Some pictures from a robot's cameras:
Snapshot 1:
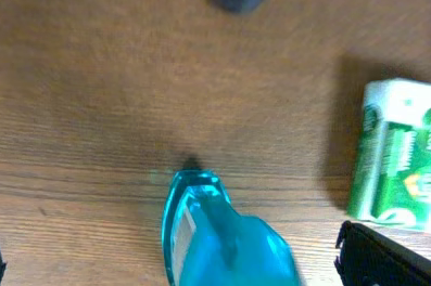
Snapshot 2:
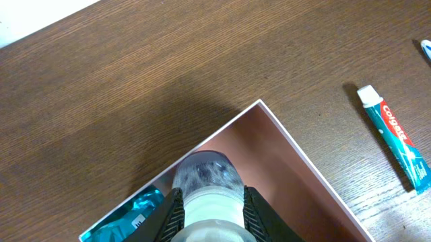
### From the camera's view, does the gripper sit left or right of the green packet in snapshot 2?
right

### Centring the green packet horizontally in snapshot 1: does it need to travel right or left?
left

